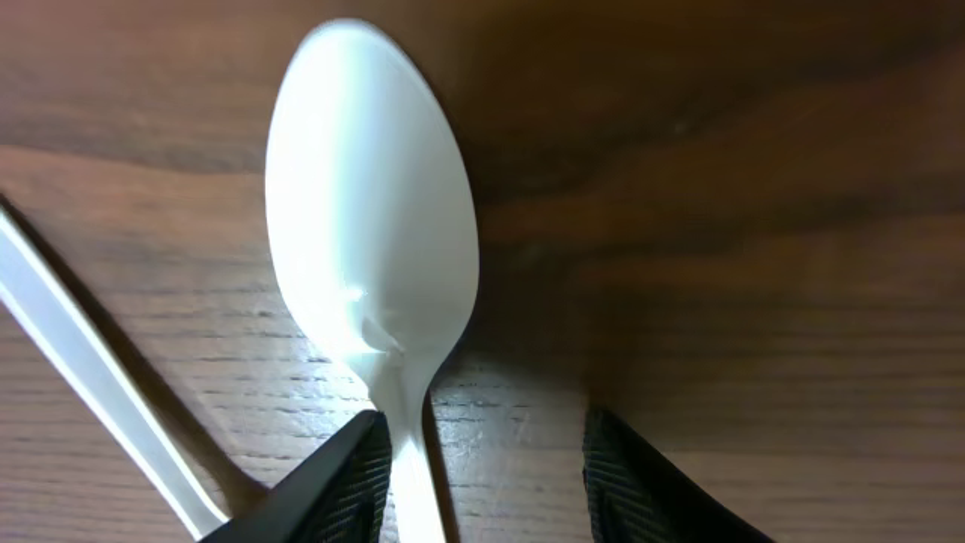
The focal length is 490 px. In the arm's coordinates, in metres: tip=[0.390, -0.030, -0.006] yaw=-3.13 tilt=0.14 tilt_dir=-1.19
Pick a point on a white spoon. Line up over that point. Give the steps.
White spoon: at (367, 183)
Where the gripper would land: (478, 430)
Error right in the picture ≈ -0.018 m
Error up in the picture ≈ 0.051 m
Picture right, in the arm's axes = (cos(yaw), sin(yaw)) = (cos(-3.13), sin(-3.13)) = (-1.000, -0.012)
Picture up, in the arm's axes = (-sin(yaw), cos(yaw)) = (0.012, -1.000)
Move = error right · picture right + error up · picture up = -0.018 · (-1.000, -0.012) + 0.051 · (0.012, -1.000) = (0.019, -0.051) m
New position = tip + move = (0.390, -0.030) + (0.019, -0.051) = (0.409, -0.081) m
Length of the move = √(0.019² + (-0.051)²) = 0.054 m
Lined up already (within 0.02 m)? 0.054 ≥ 0.02, so no
